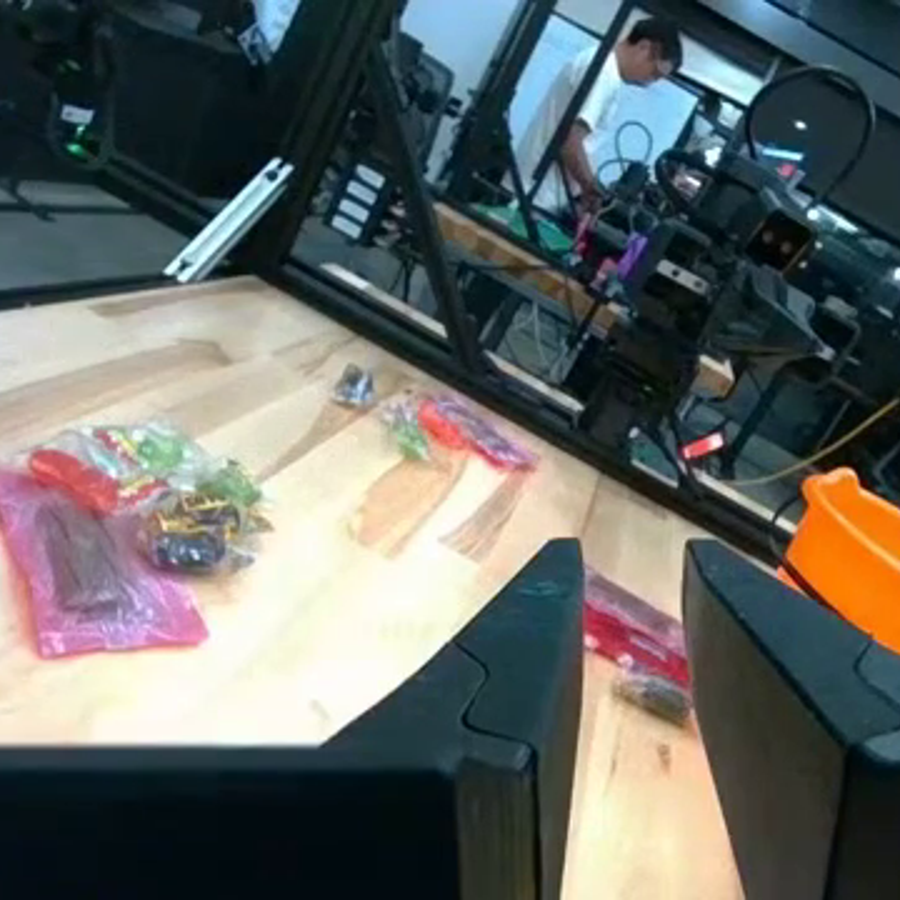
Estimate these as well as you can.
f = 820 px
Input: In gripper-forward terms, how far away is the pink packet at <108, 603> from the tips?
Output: 0.178 metres
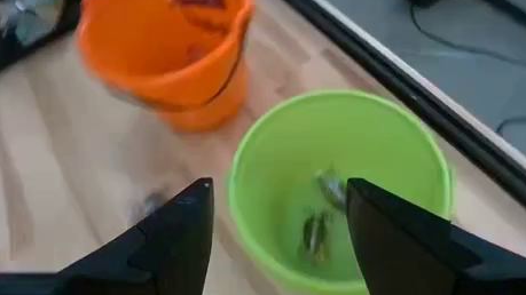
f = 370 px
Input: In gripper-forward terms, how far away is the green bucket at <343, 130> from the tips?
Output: 0.202 metres
